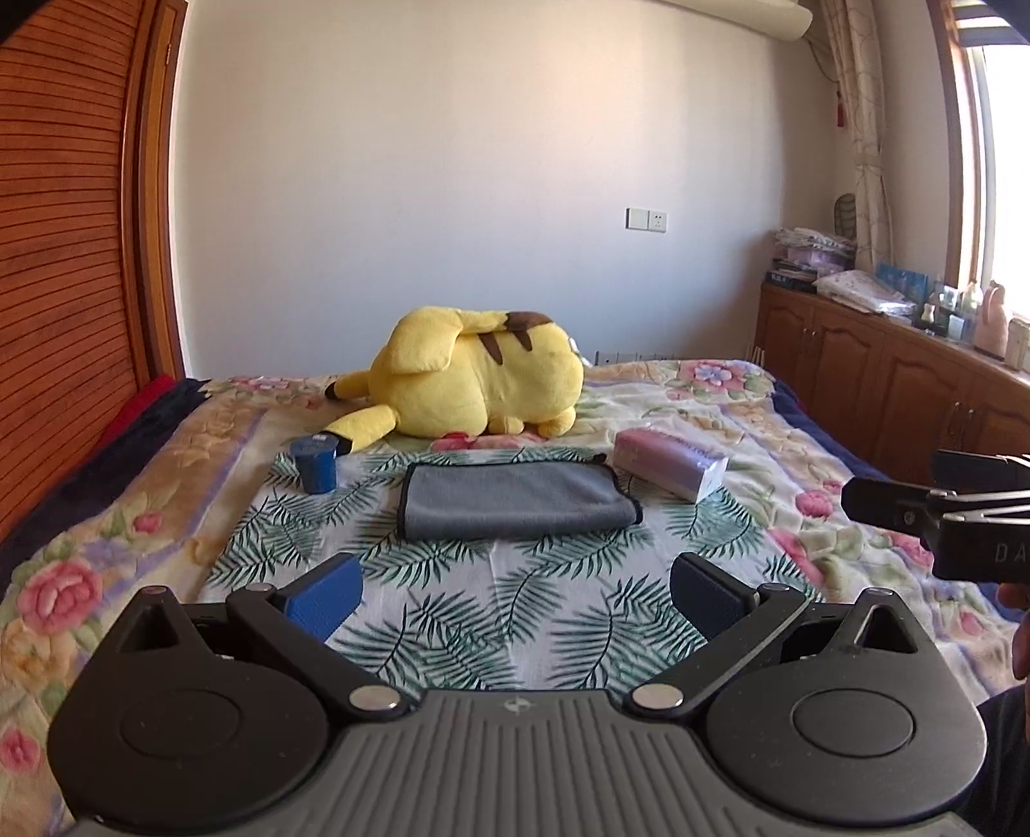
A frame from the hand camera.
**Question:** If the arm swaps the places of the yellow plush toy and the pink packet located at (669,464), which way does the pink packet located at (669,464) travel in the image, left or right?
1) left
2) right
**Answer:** 1) left

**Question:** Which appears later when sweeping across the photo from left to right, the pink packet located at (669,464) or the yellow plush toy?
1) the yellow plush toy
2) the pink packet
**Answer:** 2) the pink packet

